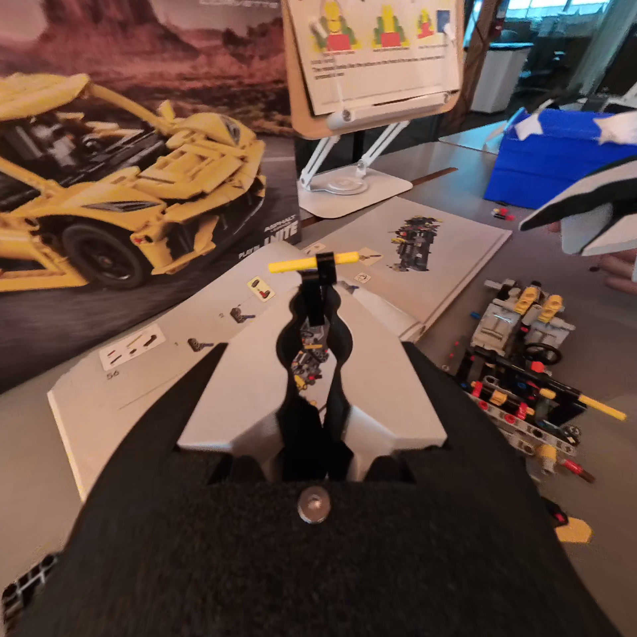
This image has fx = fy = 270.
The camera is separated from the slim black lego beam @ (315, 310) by 13.0 cm.
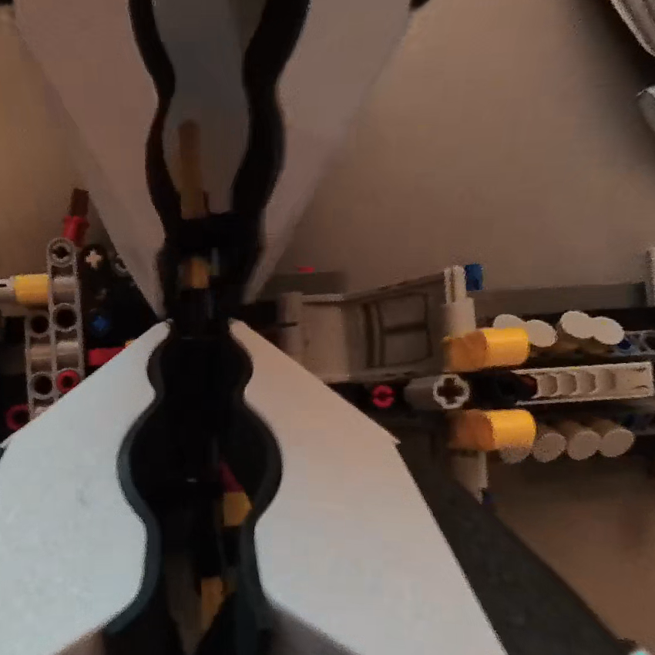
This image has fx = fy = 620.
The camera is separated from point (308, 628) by 6.6 cm.
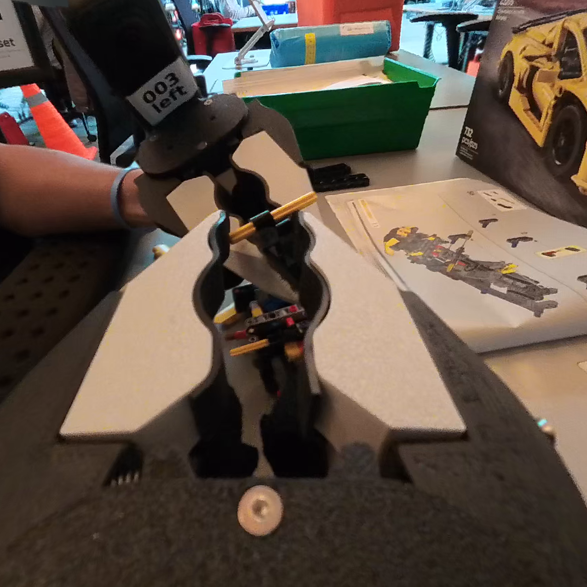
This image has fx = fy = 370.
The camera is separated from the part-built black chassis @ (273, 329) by 26.0 cm.
